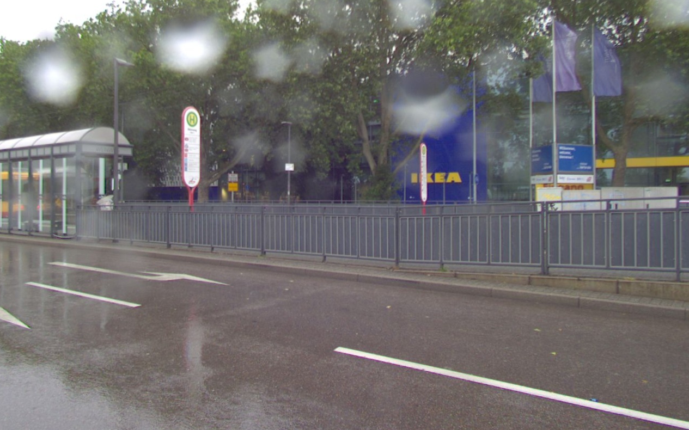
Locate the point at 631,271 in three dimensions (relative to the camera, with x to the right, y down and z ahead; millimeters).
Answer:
(3509, 659, 7371)

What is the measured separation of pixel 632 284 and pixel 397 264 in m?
3.21

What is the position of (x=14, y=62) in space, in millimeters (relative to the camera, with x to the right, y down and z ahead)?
(-36083, -16203, 54571)

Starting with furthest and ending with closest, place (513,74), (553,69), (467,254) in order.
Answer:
(553,69) → (513,74) → (467,254)

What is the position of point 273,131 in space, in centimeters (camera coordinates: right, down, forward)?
(-564, -637, 4243)

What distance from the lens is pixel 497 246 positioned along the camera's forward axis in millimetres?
8102

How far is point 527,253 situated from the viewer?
25.6ft

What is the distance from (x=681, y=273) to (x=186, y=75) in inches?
1371

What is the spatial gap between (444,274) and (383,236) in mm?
1206

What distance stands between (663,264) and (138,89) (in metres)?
38.0

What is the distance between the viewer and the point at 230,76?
38.8 meters

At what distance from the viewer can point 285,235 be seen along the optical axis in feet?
33.2

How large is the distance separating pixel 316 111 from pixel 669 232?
25.4 m

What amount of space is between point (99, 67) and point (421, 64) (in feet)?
76.3

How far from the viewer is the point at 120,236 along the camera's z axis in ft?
42.3

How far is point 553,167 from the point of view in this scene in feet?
102

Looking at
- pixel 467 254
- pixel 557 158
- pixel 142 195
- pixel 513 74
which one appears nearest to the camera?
pixel 467 254

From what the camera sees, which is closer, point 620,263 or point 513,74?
point 620,263

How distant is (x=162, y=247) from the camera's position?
1205 centimetres

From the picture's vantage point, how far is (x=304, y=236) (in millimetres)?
9799

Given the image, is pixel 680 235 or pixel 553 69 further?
pixel 553 69

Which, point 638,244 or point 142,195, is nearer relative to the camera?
point 638,244

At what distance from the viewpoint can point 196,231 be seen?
11373 mm
